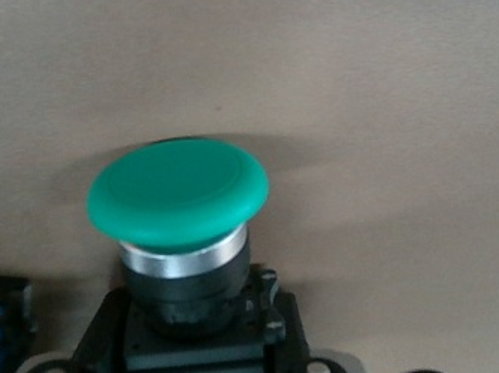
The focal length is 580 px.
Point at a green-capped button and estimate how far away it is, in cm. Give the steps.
Position in the image: (171, 196)
Opposite edges: (91, 220), (263, 170)
Size in pixels = √((263 − 91)² + (220 − 170)²) = 179 px
True size ≈ 3.9 cm
Depth = focal length × true size / size in pixels = 580 × 3.9 / 179 = 12.6 cm
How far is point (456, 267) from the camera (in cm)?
15.6
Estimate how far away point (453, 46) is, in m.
0.137
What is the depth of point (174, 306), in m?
0.125
